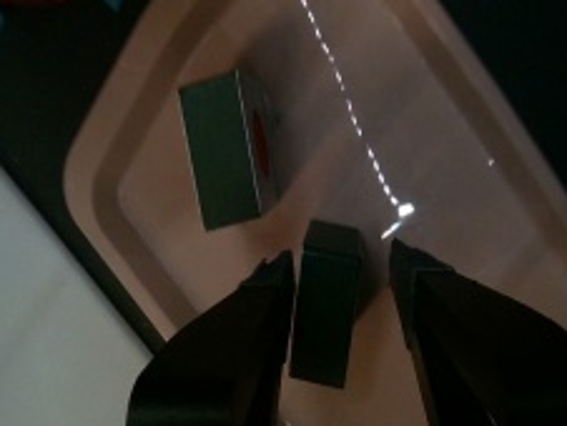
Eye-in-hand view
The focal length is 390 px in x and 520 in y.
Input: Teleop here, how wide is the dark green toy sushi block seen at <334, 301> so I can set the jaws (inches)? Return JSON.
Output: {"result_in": 0.8}
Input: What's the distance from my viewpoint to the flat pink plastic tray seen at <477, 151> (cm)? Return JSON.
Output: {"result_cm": 16.2}
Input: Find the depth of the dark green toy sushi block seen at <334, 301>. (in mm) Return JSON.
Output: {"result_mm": 130}
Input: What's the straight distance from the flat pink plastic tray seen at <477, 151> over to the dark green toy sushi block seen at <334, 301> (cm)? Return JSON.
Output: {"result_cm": 8.0}
